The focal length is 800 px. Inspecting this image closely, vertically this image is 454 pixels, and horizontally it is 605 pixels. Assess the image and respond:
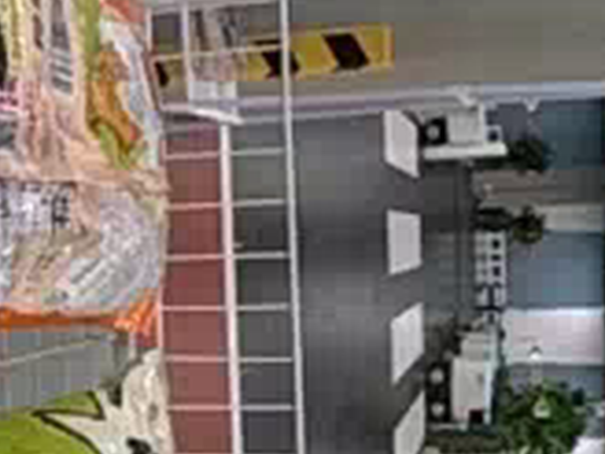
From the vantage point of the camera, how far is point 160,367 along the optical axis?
41.6 cm

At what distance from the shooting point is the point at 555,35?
6.342 feet

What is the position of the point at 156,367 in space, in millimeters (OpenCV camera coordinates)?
(-75, 73, 411)

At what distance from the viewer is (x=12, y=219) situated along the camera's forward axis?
9.14 inches

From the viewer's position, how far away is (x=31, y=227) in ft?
0.786

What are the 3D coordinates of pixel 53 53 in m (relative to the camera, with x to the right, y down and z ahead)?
(-0.076, -0.052, 0.250)

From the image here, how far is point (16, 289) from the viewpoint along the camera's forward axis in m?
0.250

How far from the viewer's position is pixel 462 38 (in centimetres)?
198.5

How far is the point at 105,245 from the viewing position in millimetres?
288

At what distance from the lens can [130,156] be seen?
0.301 m

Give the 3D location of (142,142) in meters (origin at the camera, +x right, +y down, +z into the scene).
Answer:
(-0.063, -0.033, 0.318)

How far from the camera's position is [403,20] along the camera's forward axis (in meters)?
2.019
